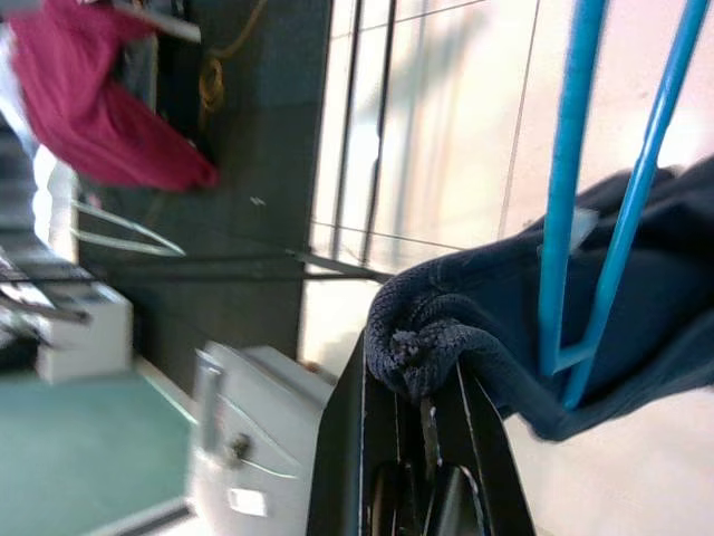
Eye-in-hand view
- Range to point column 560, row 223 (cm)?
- 9.8cm from the camera.
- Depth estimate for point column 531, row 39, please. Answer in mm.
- Point column 531, row 39 sits about 881mm away.
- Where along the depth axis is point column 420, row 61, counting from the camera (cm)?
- Close to 103.8cm.
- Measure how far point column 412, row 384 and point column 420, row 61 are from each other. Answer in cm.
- 108.8cm
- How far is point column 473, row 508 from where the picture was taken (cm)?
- Point column 473, row 508 sits about 6.4cm away.
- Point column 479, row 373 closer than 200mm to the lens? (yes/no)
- yes
